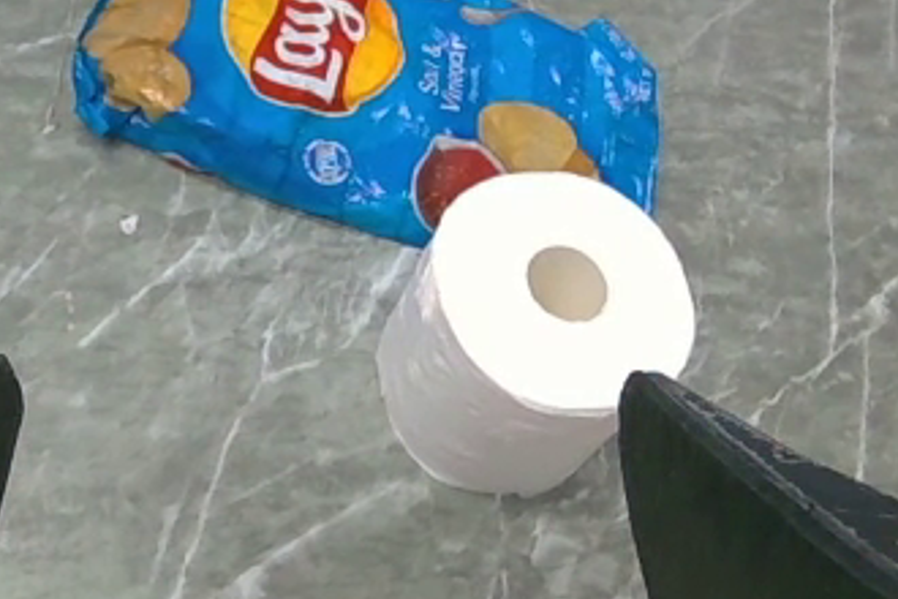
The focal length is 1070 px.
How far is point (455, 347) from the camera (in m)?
0.41
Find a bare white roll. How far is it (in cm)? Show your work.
Pixel: (551, 292)
Opposite edges: (402, 442), (643, 213)
Size in pixels = √((643 − 402)² + (442 − 213)²) = 332 px
Actual size ≈ 14.5 cm
Distance = focal length × actual size / size in pixels = 1070 × 14.5 / 332 = 46.7 cm
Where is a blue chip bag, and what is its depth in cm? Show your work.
Pixel: (349, 93)
Opposite edges: (102, 0), (653, 181)
Size in pixels = √((653 − 102)² + (181 − 0)²) = 580 px
Actual size ≈ 30.0 cm
Distance = focal length × actual size / size in pixels = 1070 × 30.0 / 580 = 55.3 cm
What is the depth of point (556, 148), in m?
0.56
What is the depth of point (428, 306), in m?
0.42
